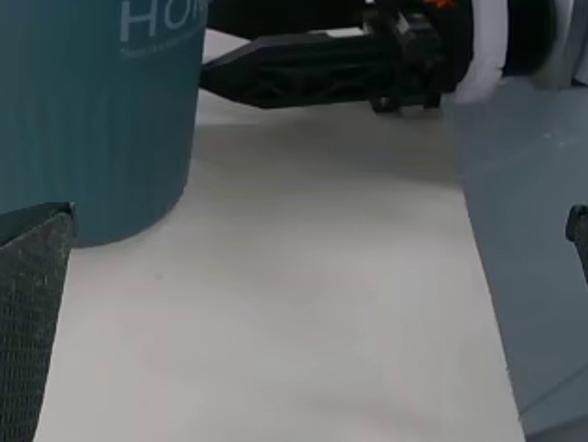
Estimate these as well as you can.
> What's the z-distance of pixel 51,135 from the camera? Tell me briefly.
The distance between the lens and pixel 51,135 is 18.0 cm.
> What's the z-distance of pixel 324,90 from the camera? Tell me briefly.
The distance between the lens and pixel 324,90 is 26.3 cm.
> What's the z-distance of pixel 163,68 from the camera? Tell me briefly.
The distance between the lens and pixel 163,68 is 18.2 cm.
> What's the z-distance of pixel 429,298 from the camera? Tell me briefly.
The distance between the lens and pixel 429,298 is 22.3 cm.
